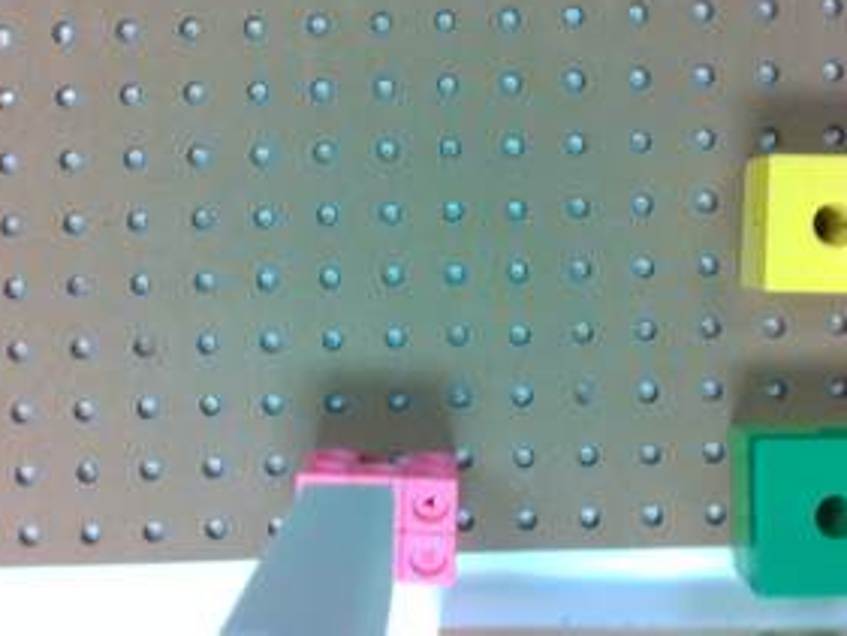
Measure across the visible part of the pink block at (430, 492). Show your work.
Physical size ≈ 1.9 cm
Edge pixels: (405, 492), (456, 492)
Size in pixels = 456 - 405 = 51 px
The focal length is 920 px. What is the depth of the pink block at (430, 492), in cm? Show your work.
Distance from the camera = focal length × physical size / size in pixels = 920 × 1.9 / 51 = 34.3 cm
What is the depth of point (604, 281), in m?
0.37
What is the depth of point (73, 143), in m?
0.37
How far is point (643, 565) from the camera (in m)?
0.38
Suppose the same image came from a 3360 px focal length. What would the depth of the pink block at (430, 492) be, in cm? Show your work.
Distance from the camera = focal length × physical size / size in pixels = 3360 × 1.9 / 51 = 125.2 cm
